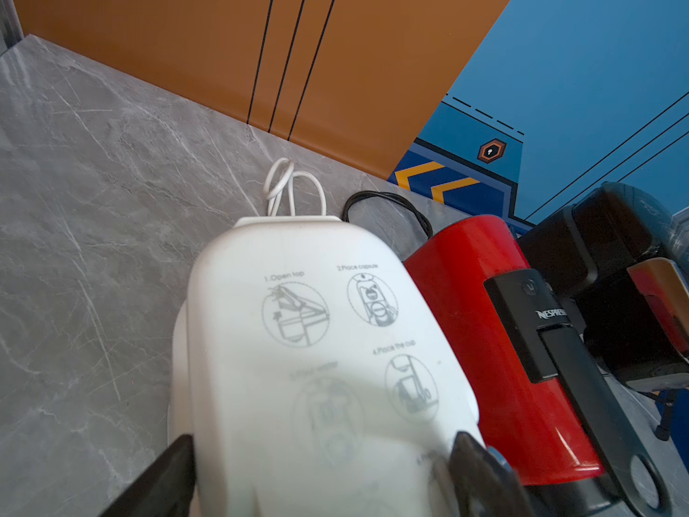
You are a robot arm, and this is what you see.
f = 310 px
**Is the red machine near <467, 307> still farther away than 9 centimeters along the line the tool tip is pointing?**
yep

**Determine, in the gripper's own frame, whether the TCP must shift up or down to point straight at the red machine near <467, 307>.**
down

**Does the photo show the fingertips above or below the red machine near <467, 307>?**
below

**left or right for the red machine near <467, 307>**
right

